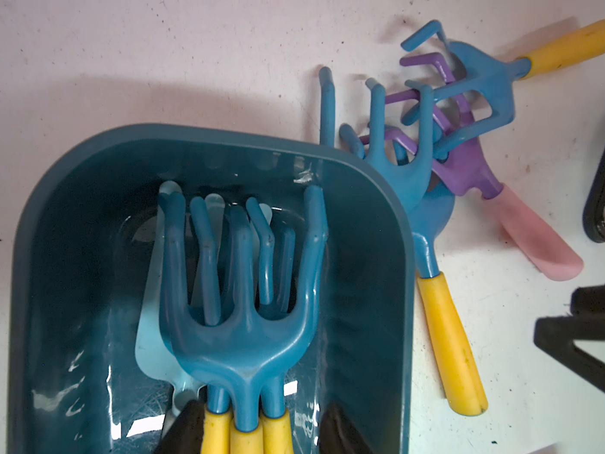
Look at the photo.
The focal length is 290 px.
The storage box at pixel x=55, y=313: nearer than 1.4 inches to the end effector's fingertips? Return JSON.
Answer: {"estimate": false}
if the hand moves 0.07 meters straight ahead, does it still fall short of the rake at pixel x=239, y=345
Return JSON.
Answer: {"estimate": false}
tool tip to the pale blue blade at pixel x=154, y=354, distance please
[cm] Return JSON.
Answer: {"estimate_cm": 9}
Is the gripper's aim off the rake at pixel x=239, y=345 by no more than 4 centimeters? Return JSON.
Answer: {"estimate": true}
